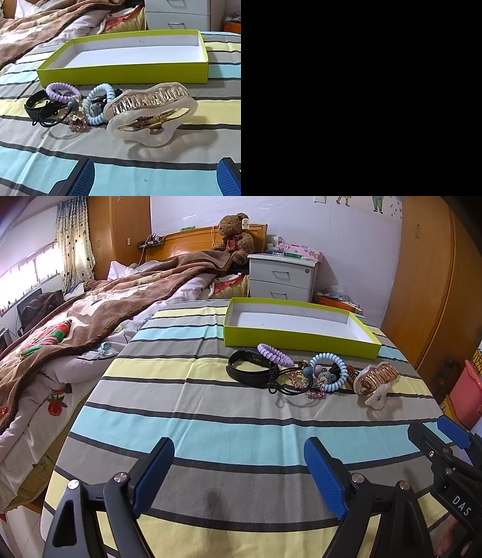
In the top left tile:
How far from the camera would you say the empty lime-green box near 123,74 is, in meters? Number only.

0.295

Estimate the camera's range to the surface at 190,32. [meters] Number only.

0.375

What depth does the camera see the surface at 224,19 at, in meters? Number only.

1.166

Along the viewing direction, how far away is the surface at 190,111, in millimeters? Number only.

190

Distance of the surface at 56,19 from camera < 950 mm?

no

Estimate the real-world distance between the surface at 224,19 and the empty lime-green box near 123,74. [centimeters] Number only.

121.7

